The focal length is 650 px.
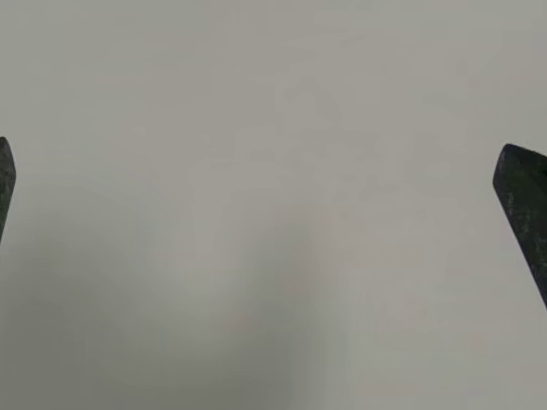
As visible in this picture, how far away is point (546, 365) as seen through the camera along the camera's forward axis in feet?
0.750

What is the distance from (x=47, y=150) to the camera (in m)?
0.303

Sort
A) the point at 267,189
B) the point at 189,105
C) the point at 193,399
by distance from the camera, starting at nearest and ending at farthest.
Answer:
the point at 193,399 < the point at 267,189 < the point at 189,105

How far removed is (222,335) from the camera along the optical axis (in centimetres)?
25.6

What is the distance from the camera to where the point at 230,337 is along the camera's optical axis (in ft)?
0.836

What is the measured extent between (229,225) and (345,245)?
0.048 metres

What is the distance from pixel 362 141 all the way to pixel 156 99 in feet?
0.321

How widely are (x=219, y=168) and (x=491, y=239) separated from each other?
4.38 inches

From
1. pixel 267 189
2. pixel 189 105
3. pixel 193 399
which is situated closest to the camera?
pixel 193 399

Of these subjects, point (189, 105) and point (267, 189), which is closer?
point (267, 189)

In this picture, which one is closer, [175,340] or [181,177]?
[175,340]

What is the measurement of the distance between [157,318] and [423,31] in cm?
16.3

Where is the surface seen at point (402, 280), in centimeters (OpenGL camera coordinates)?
(4.7, -2.8, -24.8)

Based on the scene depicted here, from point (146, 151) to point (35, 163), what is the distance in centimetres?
5.8

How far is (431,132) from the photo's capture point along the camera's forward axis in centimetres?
26.3

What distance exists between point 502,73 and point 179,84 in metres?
0.138

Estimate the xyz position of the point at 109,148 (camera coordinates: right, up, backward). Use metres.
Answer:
(-0.077, 0.026, -0.295)

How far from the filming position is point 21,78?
12.61 inches

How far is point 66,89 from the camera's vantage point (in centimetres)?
31.2

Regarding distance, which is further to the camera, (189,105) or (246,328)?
(189,105)

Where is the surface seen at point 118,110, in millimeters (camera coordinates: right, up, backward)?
(-74, 45, -301)

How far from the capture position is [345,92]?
10.92 inches

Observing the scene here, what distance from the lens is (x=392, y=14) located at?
0.284 meters
